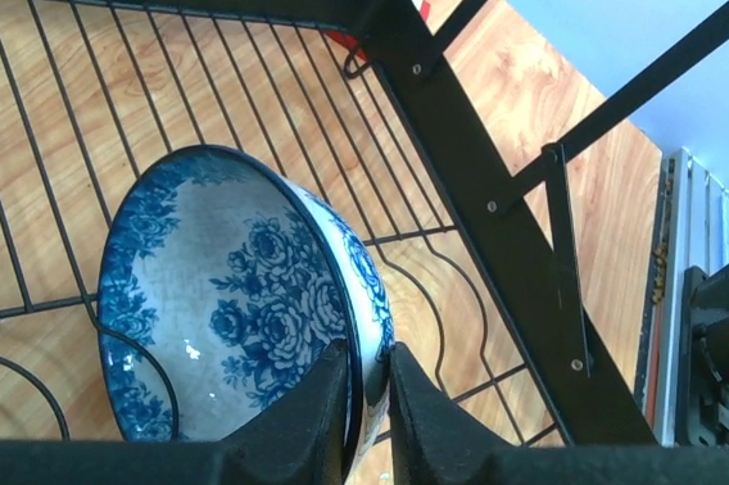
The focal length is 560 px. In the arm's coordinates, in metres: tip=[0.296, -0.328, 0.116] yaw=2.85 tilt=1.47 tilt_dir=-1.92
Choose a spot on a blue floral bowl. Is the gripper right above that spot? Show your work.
Blue floral bowl: pixel (241, 282)
Spot straight below the gripper: (367, 351)
Gap right in the image ≈ -0.028 m
Gap up in the image ≈ 0.033 m
Image right, in the arm's axes = (cos(yaw), sin(yaw)) = (cos(2.85), sin(2.85)) = (-0.958, 0.287)
Image up, in the arm's axes = (-sin(yaw), cos(yaw)) = (-0.287, -0.958)
Move = gap right · image right + gap up · image up = -0.028 · (-0.958, 0.287) + 0.033 · (-0.287, -0.958) = (0.017, -0.040) m
Target = tip + move = (0.296, -0.328) + (0.017, -0.040) = (0.313, -0.368) m
Distance to move = √(0.017² + (-0.040)²) = 0.043 m
Lined up (within 0.02 m)? 0.043 ≥ 0.02, so no
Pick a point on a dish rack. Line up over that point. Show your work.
Dish rack: pixel (18, 94)
Spot straight below the gripper: (367, 351)
Gap right in the image ≈ -0.127 m
Gap up in the image ≈ 0.133 m
Image right, in the arm's axes = (cos(yaw), sin(yaw)) = (cos(2.85), sin(2.85)) = (-0.958, 0.287)
Image up, in the arm's axes = (-sin(yaw), cos(yaw)) = (-0.287, -0.958)
Move = gap right · image right + gap up · image up = -0.127 · (-0.958, 0.287) + 0.133 · (-0.287, -0.958) = (0.083, -0.164) m
Target = tip + move = (0.296, -0.328) + (0.083, -0.164) = (0.379, -0.492) m
Distance to move = √(0.083² + (-0.164)²) = 0.184 m
Lined up already (within 0.02 m)? 0.184 ≥ 0.02, so no
